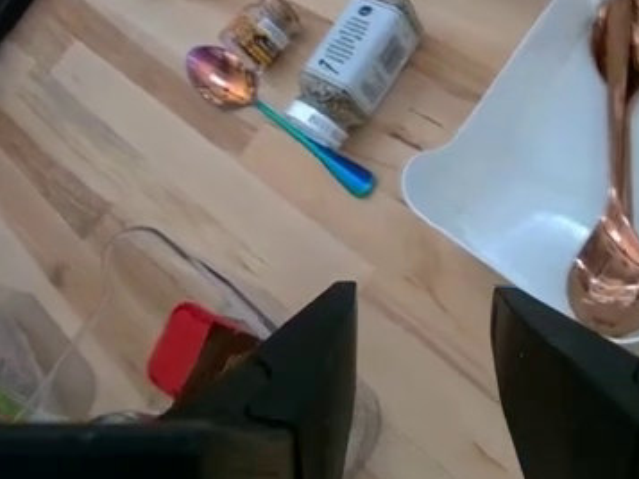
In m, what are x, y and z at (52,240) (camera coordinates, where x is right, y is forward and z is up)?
(-0.229, 0.525, 0.000)

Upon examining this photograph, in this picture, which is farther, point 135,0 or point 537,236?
point 135,0

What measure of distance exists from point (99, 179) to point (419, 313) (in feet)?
1.036

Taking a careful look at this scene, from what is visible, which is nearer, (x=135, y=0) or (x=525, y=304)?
(x=525, y=304)

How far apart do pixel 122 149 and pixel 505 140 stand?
33.3 centimetres

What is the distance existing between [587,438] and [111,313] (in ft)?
1.467

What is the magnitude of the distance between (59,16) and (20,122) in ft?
0.395

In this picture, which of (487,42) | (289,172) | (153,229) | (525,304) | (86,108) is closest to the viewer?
(525,304)

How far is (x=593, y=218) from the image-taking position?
31.2cm

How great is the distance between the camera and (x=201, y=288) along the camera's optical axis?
0.435 meters

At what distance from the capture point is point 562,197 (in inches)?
12.78

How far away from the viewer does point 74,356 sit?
476mm

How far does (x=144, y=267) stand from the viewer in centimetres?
46.6

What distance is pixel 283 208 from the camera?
42.1 cm

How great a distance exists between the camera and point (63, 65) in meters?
0.591

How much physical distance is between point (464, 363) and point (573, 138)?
147 mm

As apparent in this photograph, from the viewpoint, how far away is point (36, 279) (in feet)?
1.707

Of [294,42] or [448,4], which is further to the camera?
[294,42]

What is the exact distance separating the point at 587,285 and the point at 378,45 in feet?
0.672

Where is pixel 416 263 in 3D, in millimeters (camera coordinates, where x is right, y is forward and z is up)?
(61, 362, -15)

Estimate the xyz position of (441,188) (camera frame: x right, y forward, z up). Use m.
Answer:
(0.069, 0.321, 0.029)

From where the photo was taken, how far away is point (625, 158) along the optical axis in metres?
0.297

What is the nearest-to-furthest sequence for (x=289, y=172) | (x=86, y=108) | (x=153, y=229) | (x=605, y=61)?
1. (x=605, y=61)
2. (x=289, y=172)
3. (x=153, y=229)
4. (x=86, y=108)
